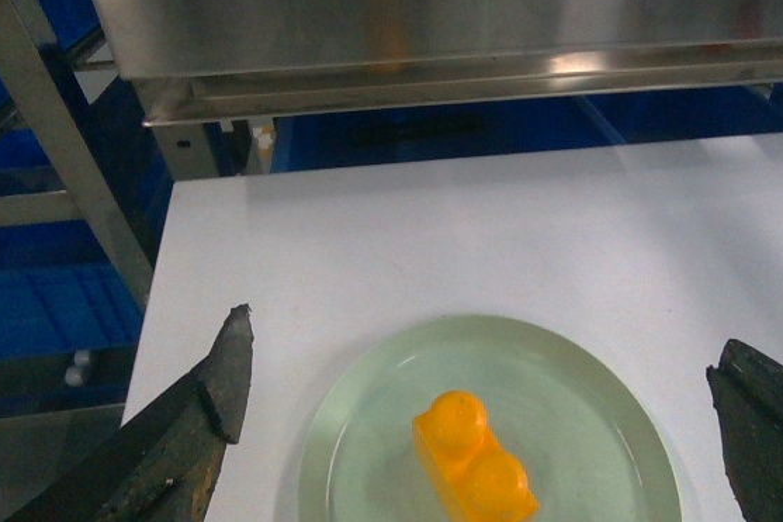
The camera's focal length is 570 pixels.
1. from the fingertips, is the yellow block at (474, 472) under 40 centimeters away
yes
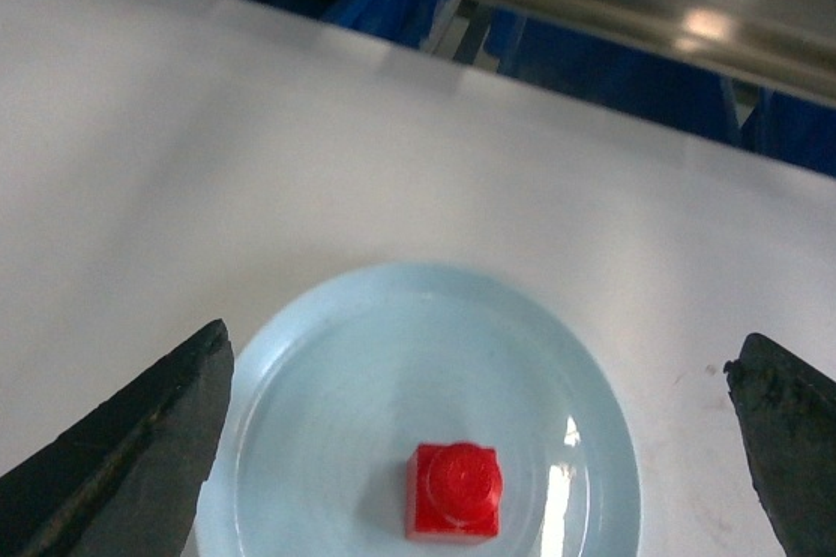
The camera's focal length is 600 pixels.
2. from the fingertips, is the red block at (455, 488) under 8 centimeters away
no
